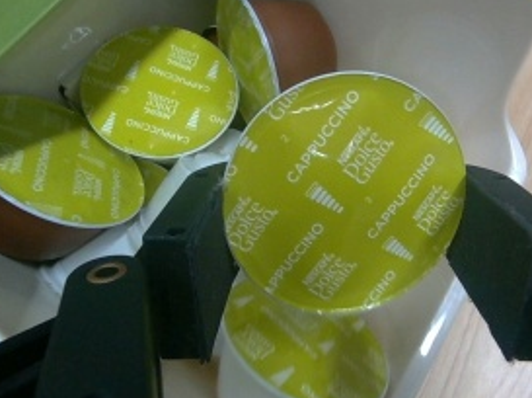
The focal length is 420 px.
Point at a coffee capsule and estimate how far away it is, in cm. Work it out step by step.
Pixel: (342, 188)
Opposite edges: (223, 193), (464, 193)
Size in pixels = 464 − 223 = 241 px
Real size ≈ 5.2 cm
Depth = focal length × real size ÷ size in pixels = 420 × 5.2 ÷ 241 = 9.1 cm
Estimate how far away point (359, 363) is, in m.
0.119
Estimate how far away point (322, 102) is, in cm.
8.6
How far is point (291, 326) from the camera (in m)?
0.119
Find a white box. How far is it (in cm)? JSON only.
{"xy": [478, 8], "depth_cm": 12.6}
